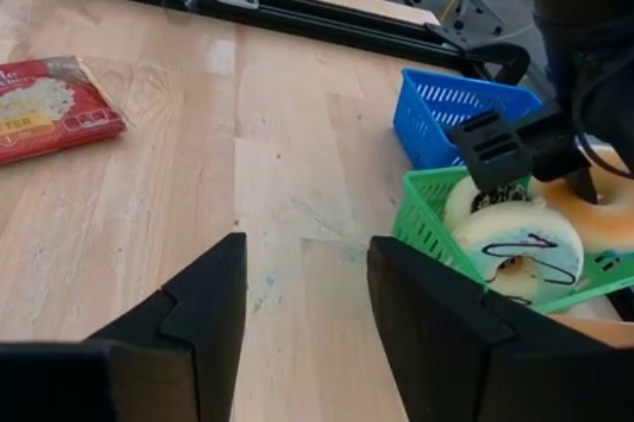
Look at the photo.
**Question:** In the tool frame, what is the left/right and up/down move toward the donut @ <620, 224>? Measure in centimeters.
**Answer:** It's 20.6cm to the right and 6.8cm down in the gripper's frame.

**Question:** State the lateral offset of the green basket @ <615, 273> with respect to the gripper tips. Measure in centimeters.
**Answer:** 22.7cm to the right, more or less.

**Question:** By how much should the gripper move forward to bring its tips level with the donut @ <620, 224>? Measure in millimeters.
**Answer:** Still 148mm.

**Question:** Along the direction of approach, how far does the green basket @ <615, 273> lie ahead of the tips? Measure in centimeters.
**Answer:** About 16.4cm, forward only.

